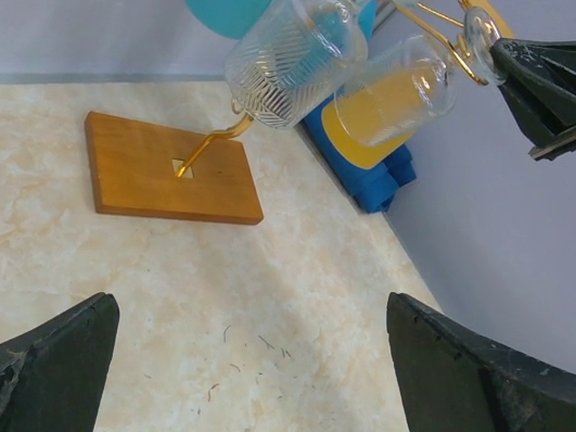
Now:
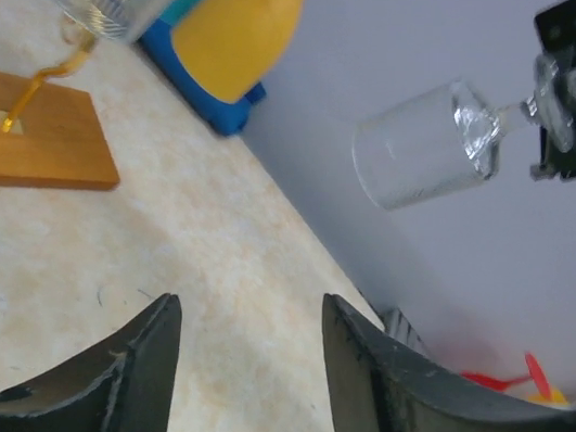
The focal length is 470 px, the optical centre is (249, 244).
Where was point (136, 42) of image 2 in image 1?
[299, 125]
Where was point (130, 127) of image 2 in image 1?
[280, 195]
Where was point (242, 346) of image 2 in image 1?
[347, 412]
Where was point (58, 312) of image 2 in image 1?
[189, 339]
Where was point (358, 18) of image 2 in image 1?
hidden
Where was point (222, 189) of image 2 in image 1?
[356, 260]
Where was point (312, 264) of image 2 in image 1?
hidden
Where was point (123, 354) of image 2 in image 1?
on the gripper
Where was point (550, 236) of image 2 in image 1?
out of view
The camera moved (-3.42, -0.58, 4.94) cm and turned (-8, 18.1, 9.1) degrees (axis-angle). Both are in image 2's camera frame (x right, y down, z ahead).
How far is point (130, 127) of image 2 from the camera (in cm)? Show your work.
In image 1: (280, 195)
Lens distortion: small
Corrected for the turn = (280, 195) rotated by (8, -18.1, -9.1) degrees = (114, 132)
Shift in x = 114 − 130 = -16 px
Pixels from centre = 114 − 249 = -135 px
Depth = (focal length × move right − pixels from centre × move ahead) / shift = (470 × (-3.42) − (-135) × 4.94) / (-16) = (-1607.4 − (-666.9)) / (-16) = -940.5 / (-16) = 58.8 cm
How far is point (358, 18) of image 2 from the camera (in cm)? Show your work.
In image 1: hidden, so can't triangulate
Estimated depth ≈ 71.4 cm
